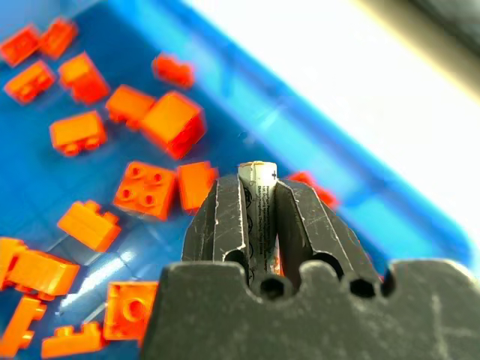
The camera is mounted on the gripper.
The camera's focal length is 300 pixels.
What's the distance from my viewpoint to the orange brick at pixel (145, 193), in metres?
0.178 metres
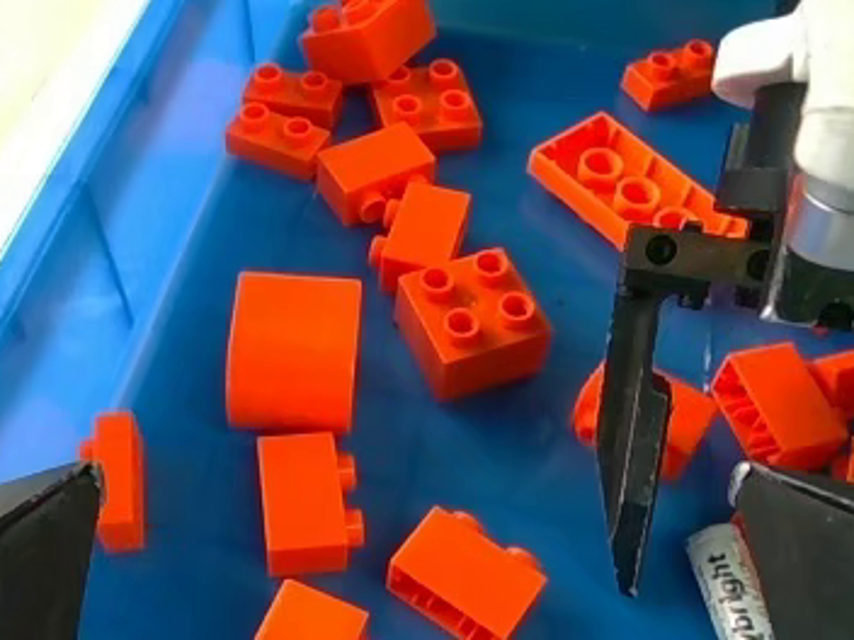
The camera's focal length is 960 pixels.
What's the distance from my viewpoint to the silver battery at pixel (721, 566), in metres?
0.201 metres
